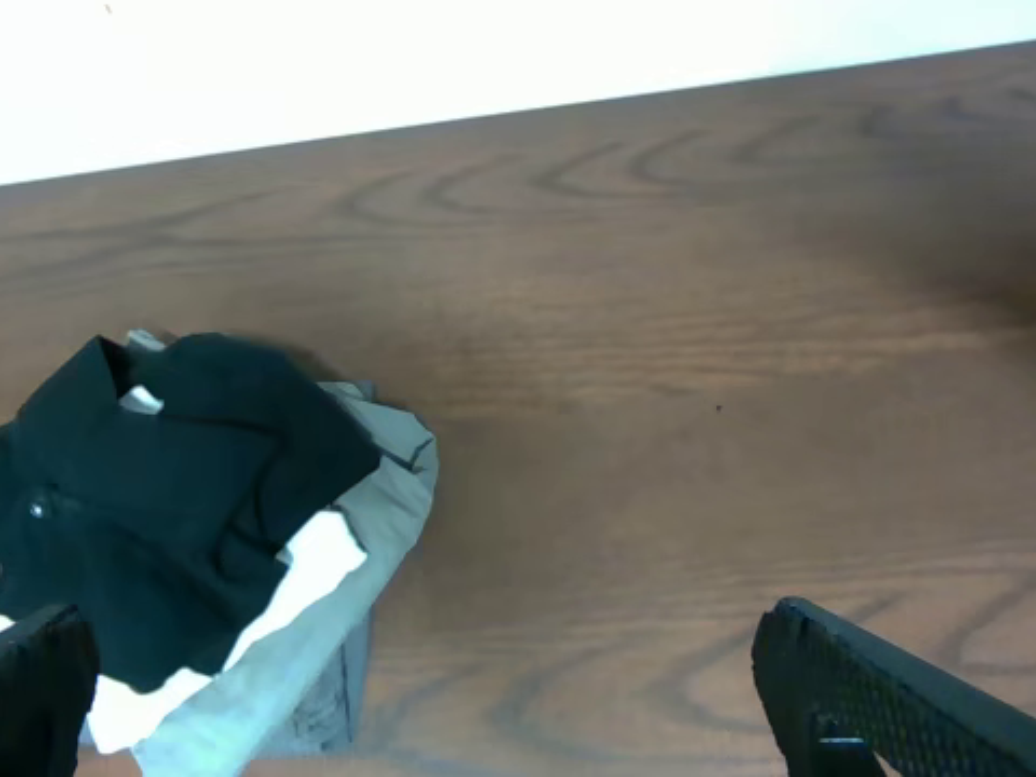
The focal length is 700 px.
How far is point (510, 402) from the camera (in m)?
0.579
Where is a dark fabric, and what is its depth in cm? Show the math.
Position in the image: (117, 510)
Edge pixels: (28, 402), (273, 590)
Size in pixels = sqrt((273 - 28)**2 + (590 - 402)**2) = 309 px
True size ~ 19.1 cm
Distance from the camera = focal length * true size / size in pixels = 700 * 19.1 / 309 = 43.3 cm
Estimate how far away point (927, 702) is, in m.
0.065
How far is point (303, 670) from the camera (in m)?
0.436
